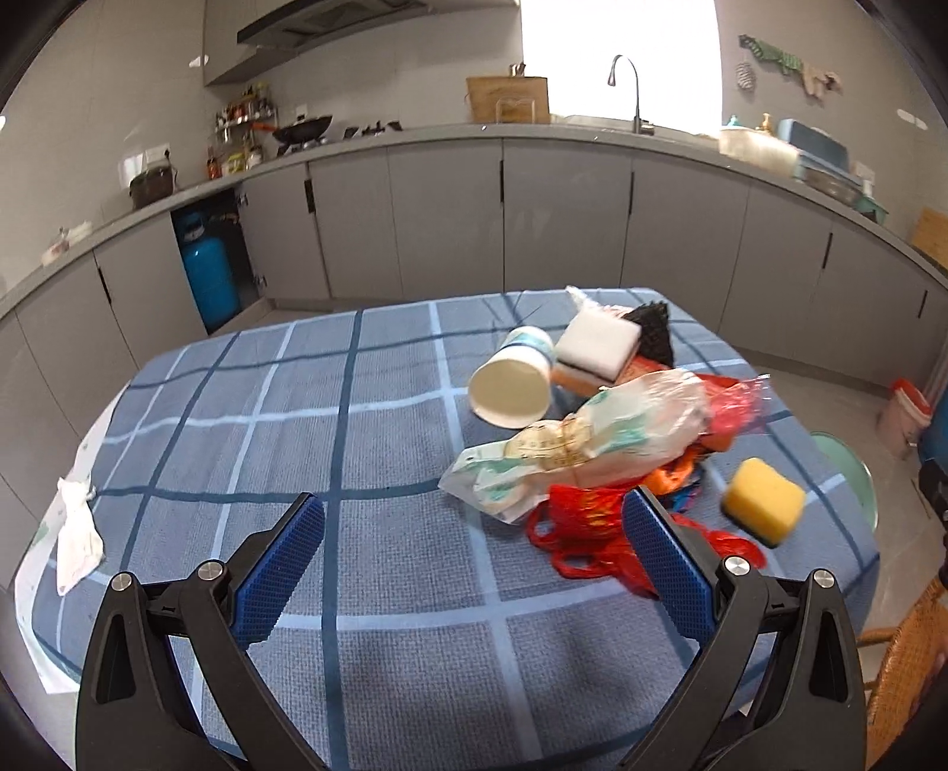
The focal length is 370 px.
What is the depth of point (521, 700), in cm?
14.3
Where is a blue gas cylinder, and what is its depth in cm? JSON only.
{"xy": [205, 255], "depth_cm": 131.3}
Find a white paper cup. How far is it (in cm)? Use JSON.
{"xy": [508, 392], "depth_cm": 29.8}
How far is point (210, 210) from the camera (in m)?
1.322
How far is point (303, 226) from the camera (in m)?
1.368
